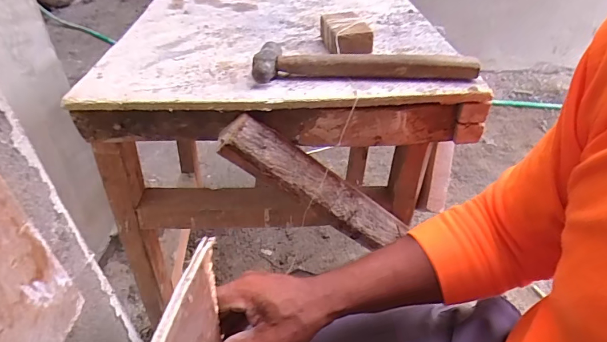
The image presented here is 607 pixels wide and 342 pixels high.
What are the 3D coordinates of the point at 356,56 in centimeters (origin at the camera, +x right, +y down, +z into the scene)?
(6.4, -13.6, 47.4)

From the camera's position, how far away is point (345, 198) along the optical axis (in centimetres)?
54.2

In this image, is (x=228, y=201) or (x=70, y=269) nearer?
(x=70, y=269)

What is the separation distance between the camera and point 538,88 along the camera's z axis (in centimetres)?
152.8

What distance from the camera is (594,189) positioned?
249 mm

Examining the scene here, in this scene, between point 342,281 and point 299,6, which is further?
point 299,6

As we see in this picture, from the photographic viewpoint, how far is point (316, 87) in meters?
0.48

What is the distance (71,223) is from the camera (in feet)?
0.92

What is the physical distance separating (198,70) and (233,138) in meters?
0.13

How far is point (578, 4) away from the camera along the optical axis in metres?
1.43

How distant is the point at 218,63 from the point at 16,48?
0.34 meters

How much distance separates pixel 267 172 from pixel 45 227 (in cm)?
26.6

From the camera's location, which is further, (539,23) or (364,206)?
(539,23)

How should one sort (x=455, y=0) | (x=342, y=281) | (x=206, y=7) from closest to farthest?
1. (x=342, y=281)
2. (x=206, y=7)
3. (x=455, y=0)

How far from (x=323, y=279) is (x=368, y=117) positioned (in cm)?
19.3

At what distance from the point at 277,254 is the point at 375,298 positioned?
0.60 meters

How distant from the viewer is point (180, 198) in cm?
61.9

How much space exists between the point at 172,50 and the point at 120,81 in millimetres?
114

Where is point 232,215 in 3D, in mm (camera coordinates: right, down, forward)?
(-106, 66, 598)

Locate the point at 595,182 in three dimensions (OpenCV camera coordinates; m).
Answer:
(0.182, 0.007, 0.248)

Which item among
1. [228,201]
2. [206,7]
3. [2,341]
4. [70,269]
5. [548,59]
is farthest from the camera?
[548,59]

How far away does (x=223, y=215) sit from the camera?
0.60 m

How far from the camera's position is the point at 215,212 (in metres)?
0.59
